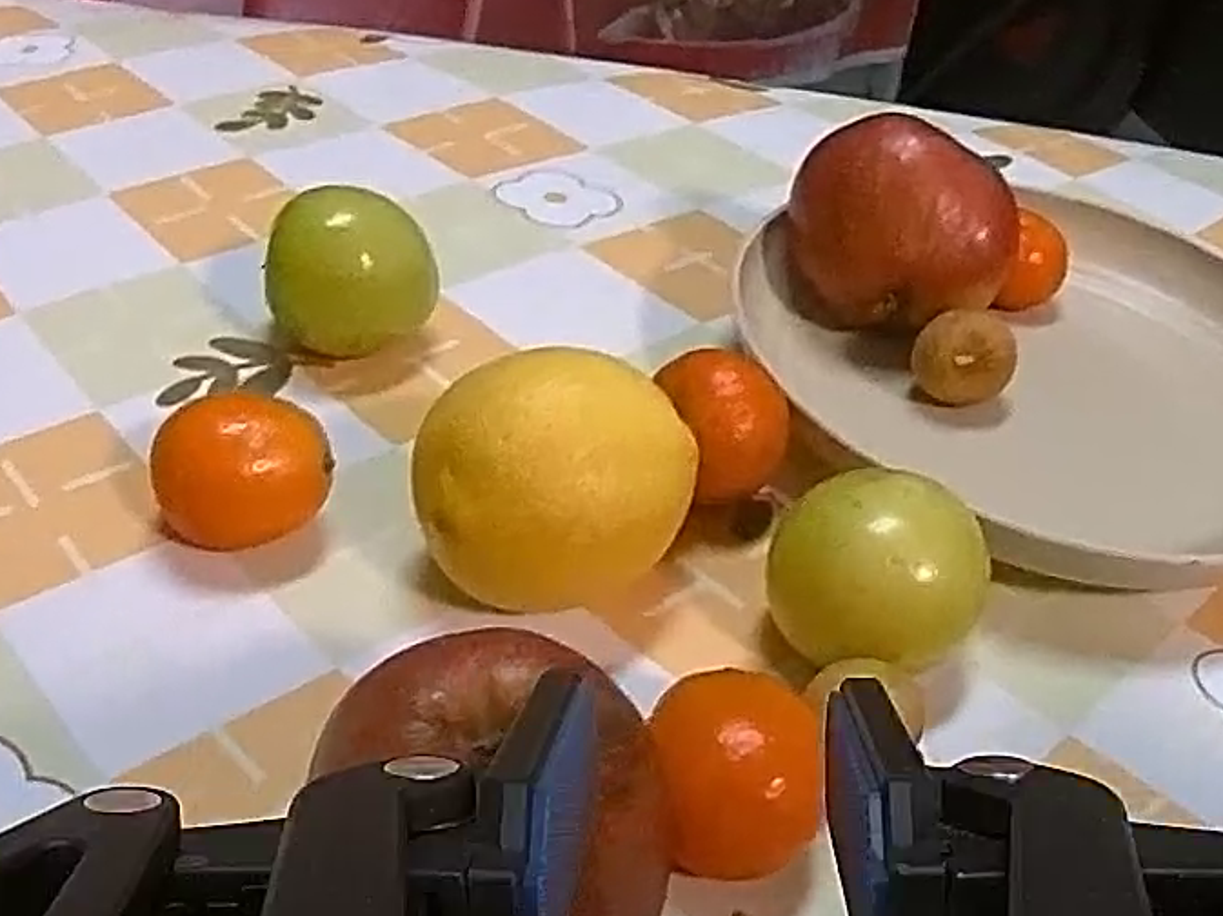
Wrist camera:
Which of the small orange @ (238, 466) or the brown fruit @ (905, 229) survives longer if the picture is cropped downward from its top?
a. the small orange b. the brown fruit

a.

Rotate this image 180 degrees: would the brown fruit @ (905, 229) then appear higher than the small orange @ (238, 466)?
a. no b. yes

a.

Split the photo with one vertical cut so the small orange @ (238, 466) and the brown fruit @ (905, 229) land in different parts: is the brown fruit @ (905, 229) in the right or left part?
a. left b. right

b.

